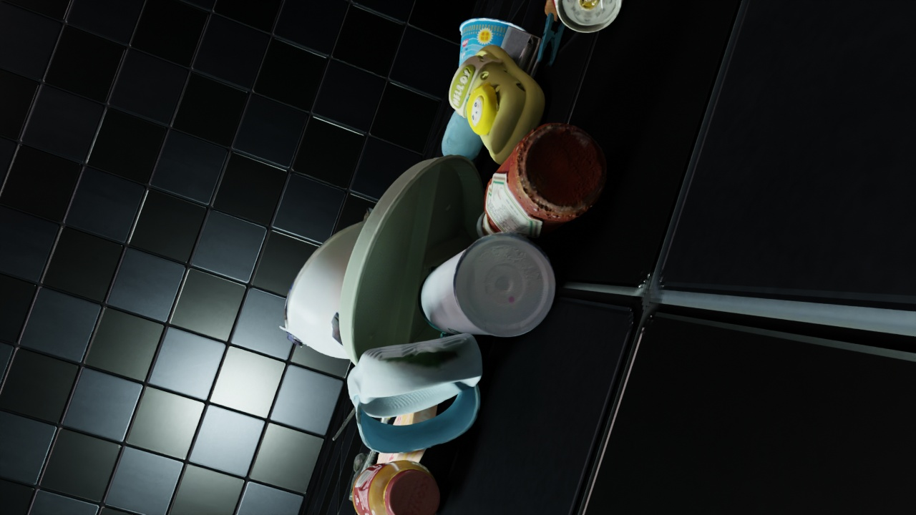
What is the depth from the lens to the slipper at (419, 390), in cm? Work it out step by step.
Edge pixels: (348, 393), (479, 393)
Actual size parallel to the image plane ~ 10.0 cm
Size in the image = 479 - 348 = 131 px
Focal length ~ 660 px
Depth = focal length * actual size / size in the image = 660 * 10.0 / 131 = 50.4 cm
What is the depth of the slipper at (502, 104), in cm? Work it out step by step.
Edge pixels: (460, 65), (528, 133)
Actual size parallel to the image plane ~ 10.3 cm
Size in the image = sqrt((528 - 460)**2 + (133 - 65)**2) = 96 px
Depth = focal length * actual size / size in the image = 660 * 10.3 / 96 = 70.8 cm
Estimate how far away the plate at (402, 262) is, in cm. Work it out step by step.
Edge pixels: (439, 157), (355, 363)
Actual size parallel to the image plane ~ 21.4 cm
Size in the image = sqrt((439 - 355)**2 + (363 - 157)**2) = 222 px
Depth = focal length * actual size / size in the image = 660 * 21.4 / 222 = 63.6 cm
